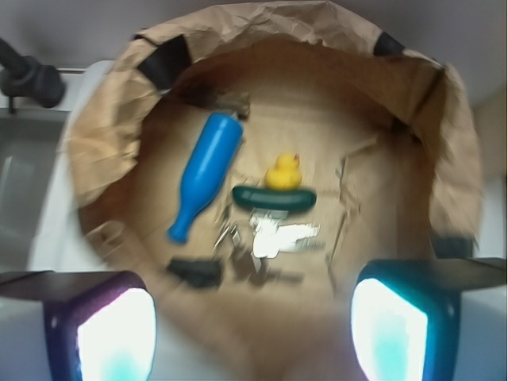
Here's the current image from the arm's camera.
Where in the image do you see a yellow duck, and how far from the camera (in centimeters)? Format: JSON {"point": [283, 171], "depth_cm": 22.3}
Find the blue bottle-shaped toy and give the pixel. Format: JSON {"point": [202, 173]}
Is there a brown paper nest in this image? Format: JSON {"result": true}
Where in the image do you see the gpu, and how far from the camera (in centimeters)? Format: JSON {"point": null, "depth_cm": null}
